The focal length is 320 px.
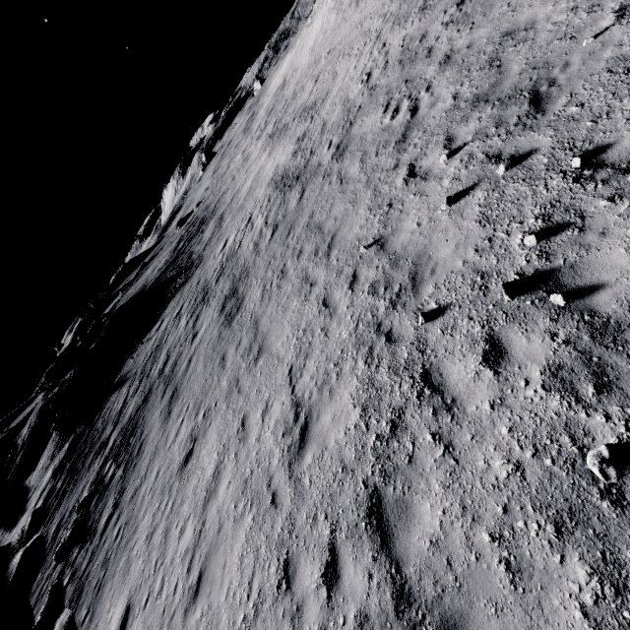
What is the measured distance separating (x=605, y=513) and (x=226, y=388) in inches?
386

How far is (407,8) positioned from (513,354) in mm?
18832

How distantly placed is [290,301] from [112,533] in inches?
449

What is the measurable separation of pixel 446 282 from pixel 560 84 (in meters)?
4.35

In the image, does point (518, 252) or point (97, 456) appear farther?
point (97, 456)

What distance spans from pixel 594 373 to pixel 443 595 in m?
3.11

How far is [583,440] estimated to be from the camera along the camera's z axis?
11.2 feet

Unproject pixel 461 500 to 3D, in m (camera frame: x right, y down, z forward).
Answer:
(1.86, 2.36, 4.01)

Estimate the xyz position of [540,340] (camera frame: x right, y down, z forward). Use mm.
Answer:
(2998, 333, 4180)

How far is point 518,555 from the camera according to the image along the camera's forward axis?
3371 millimetres

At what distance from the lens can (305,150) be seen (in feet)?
58.7

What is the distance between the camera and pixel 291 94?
1332 inches

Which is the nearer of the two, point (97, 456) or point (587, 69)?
point (587, 69)

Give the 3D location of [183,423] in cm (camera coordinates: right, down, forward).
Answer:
(-509, 422, 1221)

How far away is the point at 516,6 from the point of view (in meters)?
8.23

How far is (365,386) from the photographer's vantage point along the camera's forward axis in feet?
20.1

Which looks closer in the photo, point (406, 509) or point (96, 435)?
point (406, 509)

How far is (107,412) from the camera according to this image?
21453mm

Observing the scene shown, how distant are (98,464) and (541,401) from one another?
2118 cm

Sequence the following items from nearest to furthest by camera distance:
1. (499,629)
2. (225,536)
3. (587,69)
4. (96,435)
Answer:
(499,629), (587,69), (225,536), (96,435)

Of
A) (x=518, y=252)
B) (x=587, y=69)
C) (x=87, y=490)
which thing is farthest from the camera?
(x=87, y=490)

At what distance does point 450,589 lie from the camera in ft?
12.1

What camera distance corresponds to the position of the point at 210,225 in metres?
31.9
